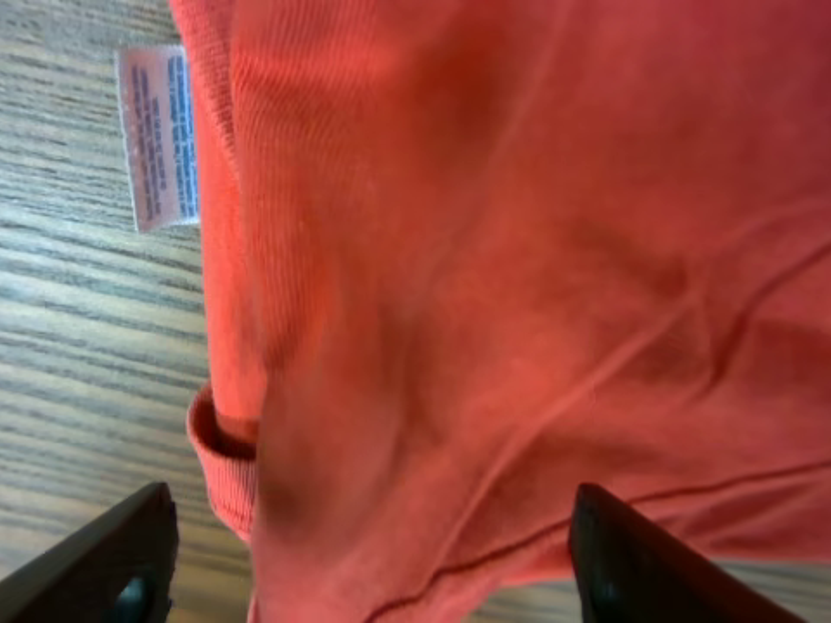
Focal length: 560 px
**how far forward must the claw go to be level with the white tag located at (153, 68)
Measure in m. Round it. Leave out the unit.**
0.04

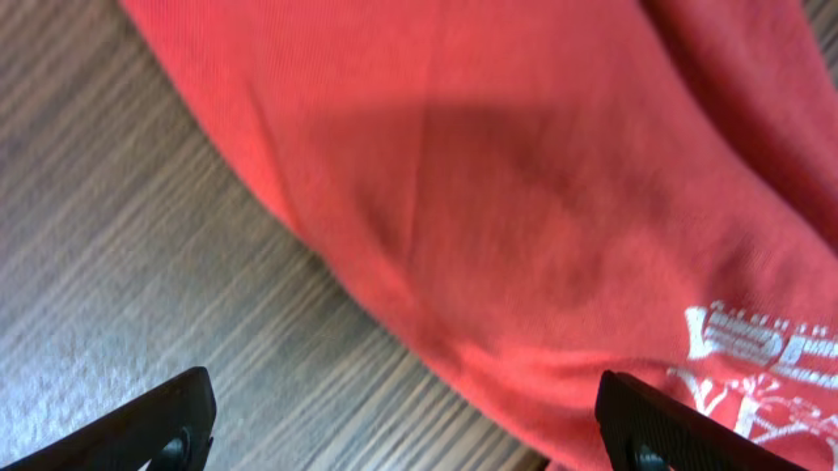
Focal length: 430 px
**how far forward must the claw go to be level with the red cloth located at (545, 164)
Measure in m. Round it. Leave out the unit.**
0.05

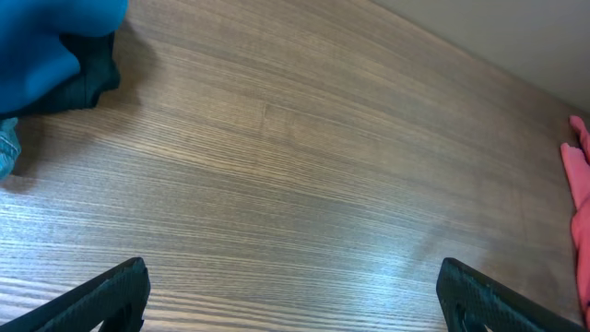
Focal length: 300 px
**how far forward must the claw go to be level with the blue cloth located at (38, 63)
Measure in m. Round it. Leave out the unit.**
0.15

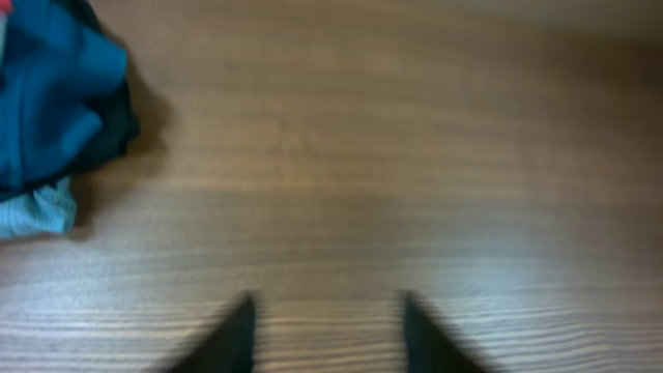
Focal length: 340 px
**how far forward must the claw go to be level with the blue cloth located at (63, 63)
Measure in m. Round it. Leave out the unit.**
0.22

